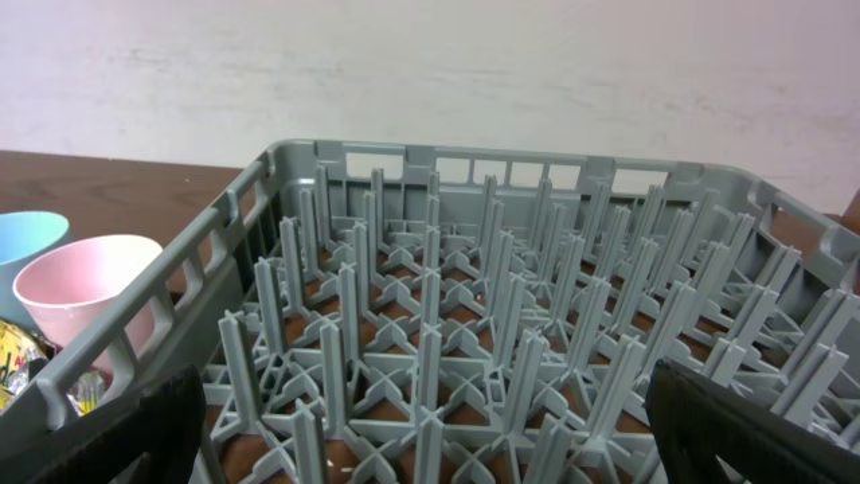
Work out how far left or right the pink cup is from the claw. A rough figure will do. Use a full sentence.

Laterally, the pink cup lies away from the gripper tips by 23 cm left.

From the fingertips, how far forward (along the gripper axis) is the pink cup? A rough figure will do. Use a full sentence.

The approach depth from the fingertips to the pink cup is about 17 cm.

